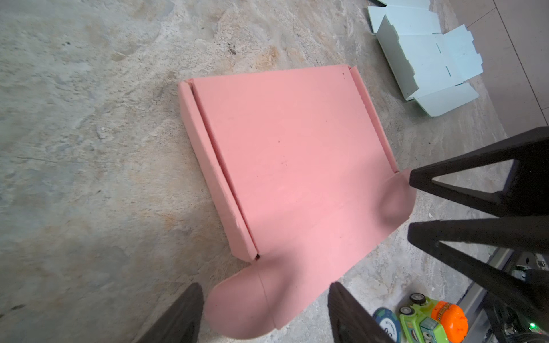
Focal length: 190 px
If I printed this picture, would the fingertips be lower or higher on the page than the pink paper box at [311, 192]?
lower
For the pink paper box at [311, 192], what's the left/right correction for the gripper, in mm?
right: 33 mm
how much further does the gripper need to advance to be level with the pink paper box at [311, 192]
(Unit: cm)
5.2 cm
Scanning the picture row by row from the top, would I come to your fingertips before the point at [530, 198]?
no
